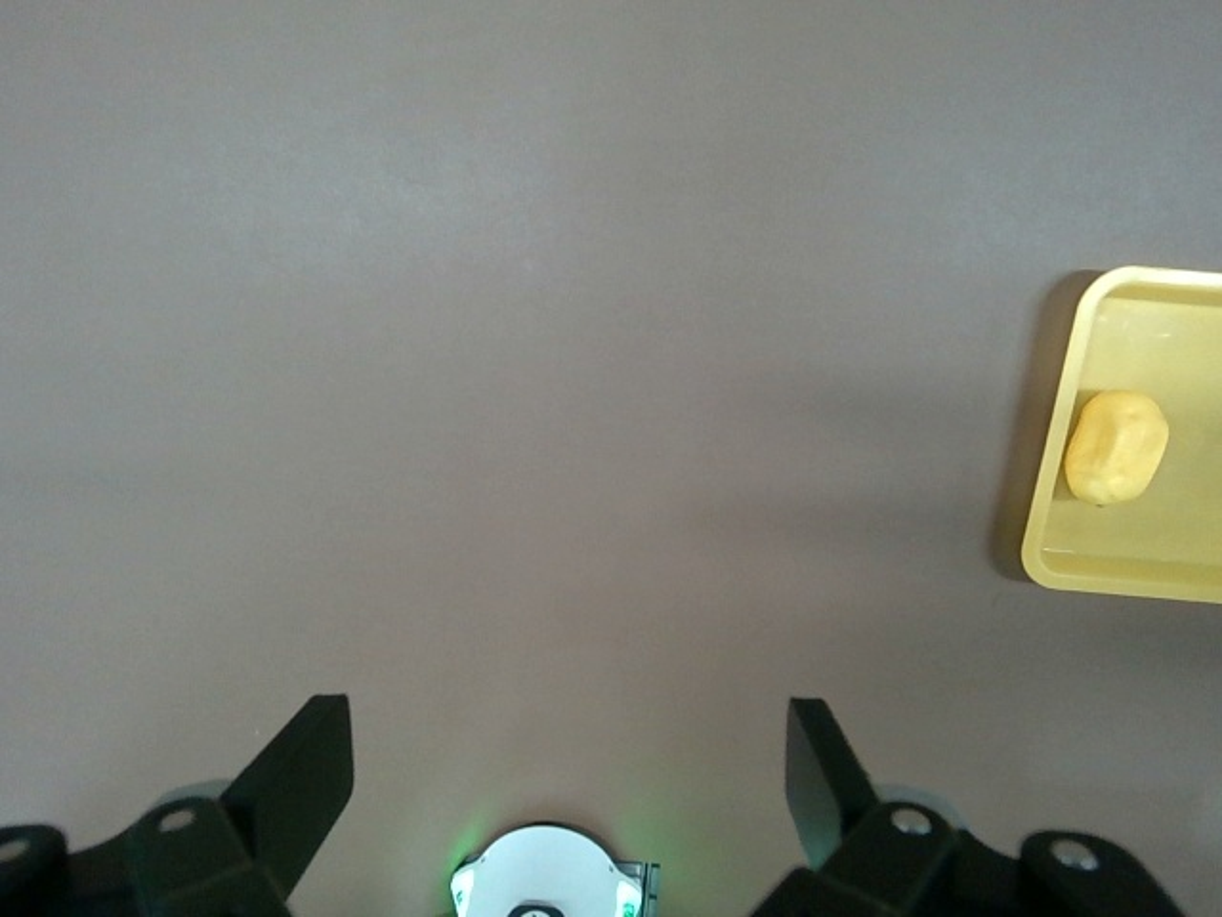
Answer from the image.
**Longest side of the potato at x=1117, y=444 — how long (cm)?**
9.2cm

**What's the distance from my viewpoint to the potato at x=1117, y=444 (cm)?**
57.3cm

